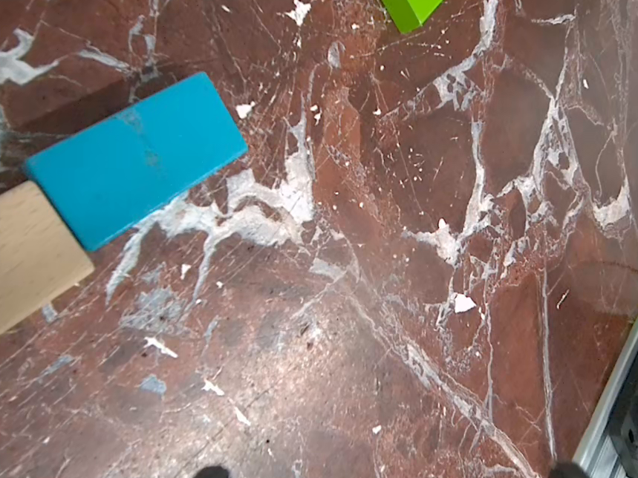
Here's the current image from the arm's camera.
object length the blue block (centimeters): 5.9
